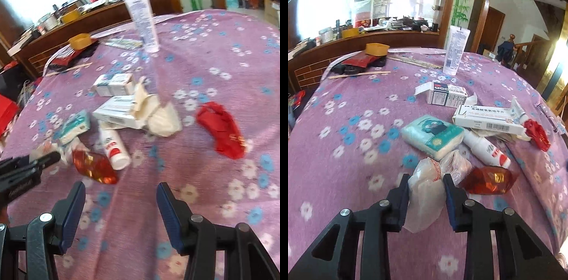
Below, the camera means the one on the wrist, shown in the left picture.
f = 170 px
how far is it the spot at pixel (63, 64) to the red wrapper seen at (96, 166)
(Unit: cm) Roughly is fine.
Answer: 39 cm
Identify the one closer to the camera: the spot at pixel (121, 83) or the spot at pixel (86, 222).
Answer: The spot at pixel (86, 222)
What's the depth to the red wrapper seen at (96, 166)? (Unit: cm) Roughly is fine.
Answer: 22 cm
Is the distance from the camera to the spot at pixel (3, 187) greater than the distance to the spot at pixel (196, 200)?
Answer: No
